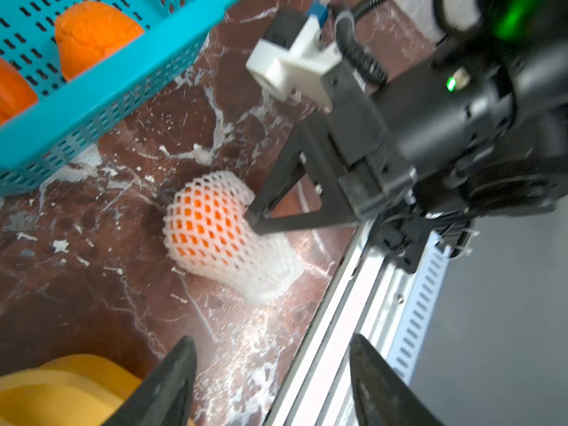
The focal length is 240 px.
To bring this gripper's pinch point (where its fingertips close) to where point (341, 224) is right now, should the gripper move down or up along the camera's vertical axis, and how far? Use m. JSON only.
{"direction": "up", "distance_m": 0.044}

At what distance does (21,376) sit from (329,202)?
177 mm

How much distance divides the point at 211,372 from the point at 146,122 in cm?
21.7

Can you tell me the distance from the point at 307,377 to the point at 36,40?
0.370m

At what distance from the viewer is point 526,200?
19.7cm

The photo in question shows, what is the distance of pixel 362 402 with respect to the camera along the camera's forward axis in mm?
84

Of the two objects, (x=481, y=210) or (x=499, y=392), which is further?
(x=499, y=392)

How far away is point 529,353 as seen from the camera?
363mm

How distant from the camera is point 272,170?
0.154m

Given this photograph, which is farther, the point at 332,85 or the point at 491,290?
the point at 491,290

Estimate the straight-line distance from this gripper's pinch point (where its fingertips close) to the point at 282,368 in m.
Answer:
0.157

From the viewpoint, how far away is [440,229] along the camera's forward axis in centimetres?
33.4

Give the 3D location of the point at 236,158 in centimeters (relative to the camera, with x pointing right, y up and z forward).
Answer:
(-5.0, 5.2, 24.3)

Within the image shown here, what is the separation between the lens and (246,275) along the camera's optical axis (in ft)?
0.549

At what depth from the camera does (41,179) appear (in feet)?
0.549

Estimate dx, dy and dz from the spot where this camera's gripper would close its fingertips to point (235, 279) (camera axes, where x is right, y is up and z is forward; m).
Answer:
(-0.030, 0.006, 0.073)

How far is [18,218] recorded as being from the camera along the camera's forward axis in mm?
169

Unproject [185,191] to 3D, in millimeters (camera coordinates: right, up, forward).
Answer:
(-73, 15, 172)

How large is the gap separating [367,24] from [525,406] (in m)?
0.542

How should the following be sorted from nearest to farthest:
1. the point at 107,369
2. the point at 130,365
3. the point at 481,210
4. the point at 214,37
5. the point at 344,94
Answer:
the point at 344,94
the point at 107,369
the point at 130,365
the point at 481,210
the point at 214,37

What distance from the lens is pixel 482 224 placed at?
0.371 m

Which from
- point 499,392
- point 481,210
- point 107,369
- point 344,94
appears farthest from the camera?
point 499,392

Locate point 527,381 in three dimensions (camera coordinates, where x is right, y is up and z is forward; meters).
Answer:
(0.338, -0.220, 0.352)

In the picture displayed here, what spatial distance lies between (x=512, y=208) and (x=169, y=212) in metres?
0.273

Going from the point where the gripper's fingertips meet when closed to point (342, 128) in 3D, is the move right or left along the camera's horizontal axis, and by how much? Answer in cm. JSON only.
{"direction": "right", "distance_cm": 3.2}

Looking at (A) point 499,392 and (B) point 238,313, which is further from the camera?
(A) point 499,392

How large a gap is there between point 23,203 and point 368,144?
0.805 ft
